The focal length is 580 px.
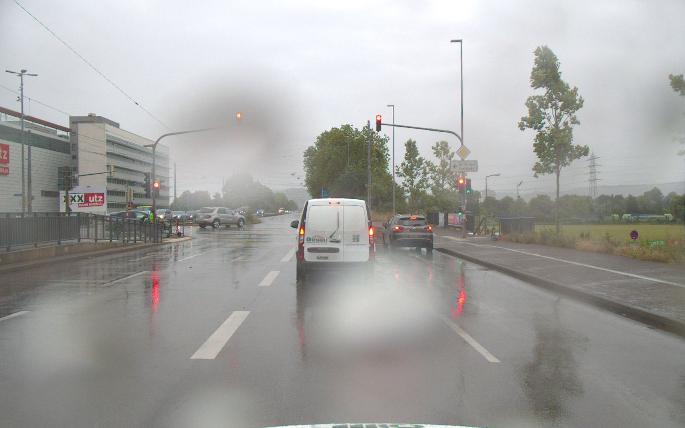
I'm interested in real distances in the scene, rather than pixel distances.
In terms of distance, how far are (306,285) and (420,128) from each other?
2136 cm

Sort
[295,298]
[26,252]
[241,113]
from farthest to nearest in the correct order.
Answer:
1. [241,113]
2. [26,252]
3. [295,298]

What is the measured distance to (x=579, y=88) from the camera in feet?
86.9

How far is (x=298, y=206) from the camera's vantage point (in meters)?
12.1

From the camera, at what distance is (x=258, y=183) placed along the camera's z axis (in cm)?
1210

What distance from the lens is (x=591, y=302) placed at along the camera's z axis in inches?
396

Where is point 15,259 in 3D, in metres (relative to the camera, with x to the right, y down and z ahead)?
(-8.63, 1.21, 14.95)

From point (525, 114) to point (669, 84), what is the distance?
16275 mm

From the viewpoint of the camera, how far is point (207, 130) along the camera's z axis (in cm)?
3167

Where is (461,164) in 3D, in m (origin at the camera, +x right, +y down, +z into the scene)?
(6.32, -2.42, 32.04)

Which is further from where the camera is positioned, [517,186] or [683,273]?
[517,186]

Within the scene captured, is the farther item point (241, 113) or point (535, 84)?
point (241, 113)

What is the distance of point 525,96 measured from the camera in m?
31.1

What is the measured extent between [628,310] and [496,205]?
22990 mm

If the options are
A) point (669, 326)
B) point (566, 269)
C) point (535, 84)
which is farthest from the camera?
point (535, 84)

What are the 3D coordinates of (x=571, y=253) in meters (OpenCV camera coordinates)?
(7.07, 1.30, 18.20)

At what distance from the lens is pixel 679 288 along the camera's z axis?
10514 millimetres

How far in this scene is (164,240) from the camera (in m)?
29.8

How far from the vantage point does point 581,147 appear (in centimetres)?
2454

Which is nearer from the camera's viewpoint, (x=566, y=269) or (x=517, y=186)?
(x=566, y=269)

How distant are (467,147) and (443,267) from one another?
6.55 metres

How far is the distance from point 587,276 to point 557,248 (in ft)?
26.4

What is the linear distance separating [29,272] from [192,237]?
20.2 metres
